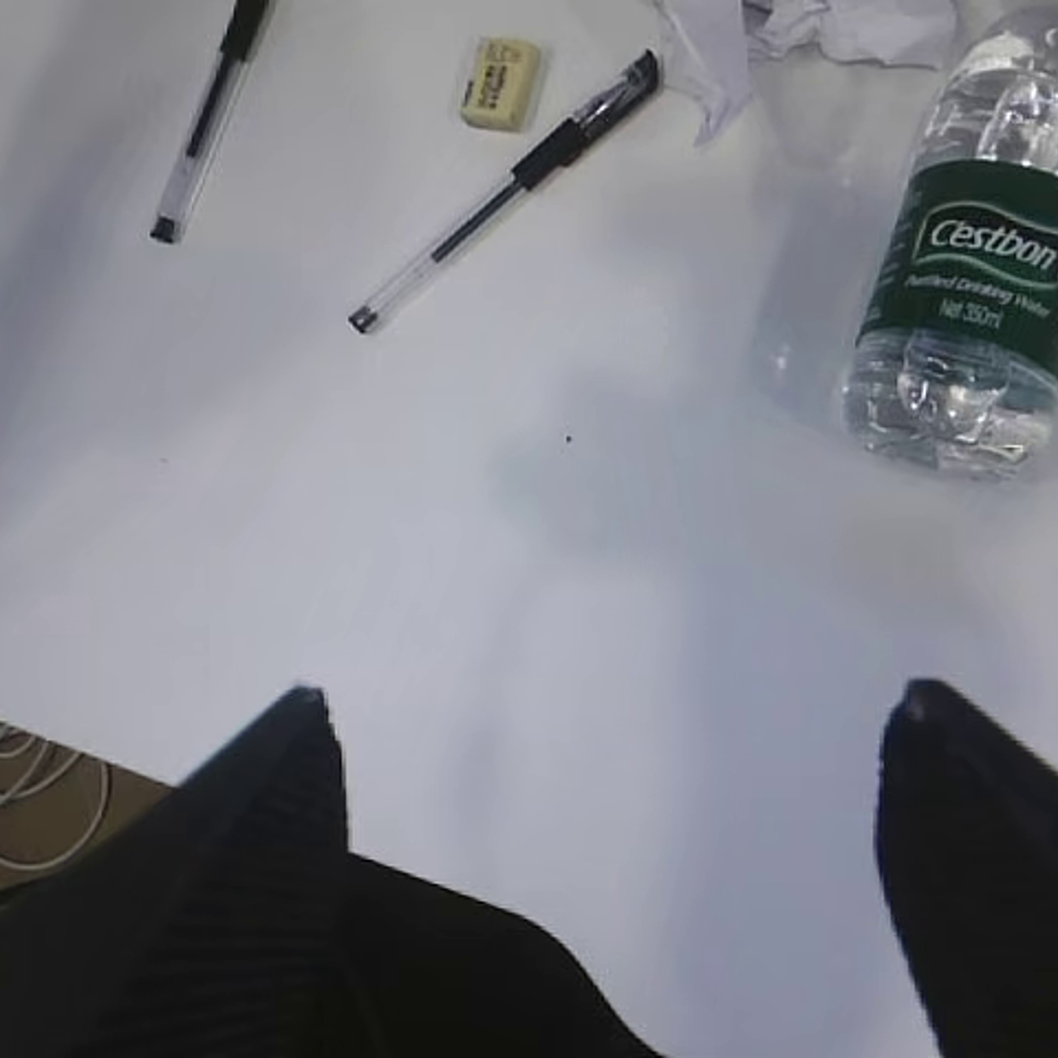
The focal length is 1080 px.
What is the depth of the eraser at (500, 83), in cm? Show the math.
True size ≈ 2.7 cm
Opposite edges: (467, 75), (537, 93)
Apparent size = √((537 - 467)² + (93 - 75)²) = 72 px
Distance from the camera = focal length · true size / apparent size = 1080 · 2.7 / 72 = 40.5 cm
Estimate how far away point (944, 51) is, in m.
0.38
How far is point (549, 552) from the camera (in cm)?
37.9
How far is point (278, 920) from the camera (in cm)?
9.8
